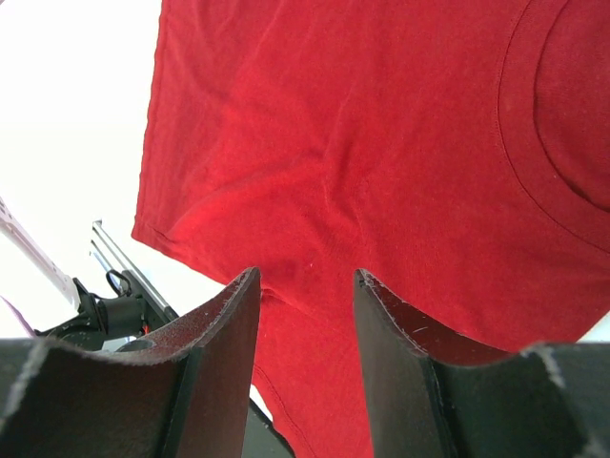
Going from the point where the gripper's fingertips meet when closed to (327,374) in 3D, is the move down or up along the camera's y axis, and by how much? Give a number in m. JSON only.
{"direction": "down", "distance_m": 0.110}

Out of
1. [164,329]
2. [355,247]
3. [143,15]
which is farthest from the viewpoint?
[143,15]

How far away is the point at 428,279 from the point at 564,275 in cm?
8.2

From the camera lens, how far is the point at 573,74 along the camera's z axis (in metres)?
0.200

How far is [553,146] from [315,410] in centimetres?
28.2

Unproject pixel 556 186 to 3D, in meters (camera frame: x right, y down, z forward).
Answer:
(0.138, -0.025, 0.206)

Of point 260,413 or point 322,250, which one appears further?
point 260,413

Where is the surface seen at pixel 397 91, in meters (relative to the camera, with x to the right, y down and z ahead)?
(0.067, -0.106, 0.279)

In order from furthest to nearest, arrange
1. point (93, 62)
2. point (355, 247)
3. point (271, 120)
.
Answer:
point (93, 62)
point (271, 120)
point (355, 247)

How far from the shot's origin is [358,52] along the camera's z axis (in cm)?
30.5

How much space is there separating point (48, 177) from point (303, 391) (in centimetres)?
65.1

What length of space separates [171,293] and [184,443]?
20.57 inches

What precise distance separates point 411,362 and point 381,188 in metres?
0.234

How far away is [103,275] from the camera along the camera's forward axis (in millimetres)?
753

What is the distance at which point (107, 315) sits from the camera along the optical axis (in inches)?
21.48

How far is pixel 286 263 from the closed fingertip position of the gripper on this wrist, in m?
0.217

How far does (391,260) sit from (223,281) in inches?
9.20

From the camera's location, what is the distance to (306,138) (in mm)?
347

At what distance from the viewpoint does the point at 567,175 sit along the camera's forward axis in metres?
0.202

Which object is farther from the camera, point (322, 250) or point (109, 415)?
point (322, 250)

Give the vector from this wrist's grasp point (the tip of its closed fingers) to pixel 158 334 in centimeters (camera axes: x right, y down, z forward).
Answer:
(-3.2, 0.6, -6.7)

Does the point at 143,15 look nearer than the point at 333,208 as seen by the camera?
No

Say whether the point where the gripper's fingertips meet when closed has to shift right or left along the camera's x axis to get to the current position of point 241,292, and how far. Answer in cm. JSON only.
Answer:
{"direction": "left", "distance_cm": 1.9}

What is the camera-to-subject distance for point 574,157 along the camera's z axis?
0.199m

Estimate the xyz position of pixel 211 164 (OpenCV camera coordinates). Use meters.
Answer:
(-0.122, -0.083, 0.462)

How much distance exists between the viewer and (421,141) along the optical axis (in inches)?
10.43

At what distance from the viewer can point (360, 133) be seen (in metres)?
0.302
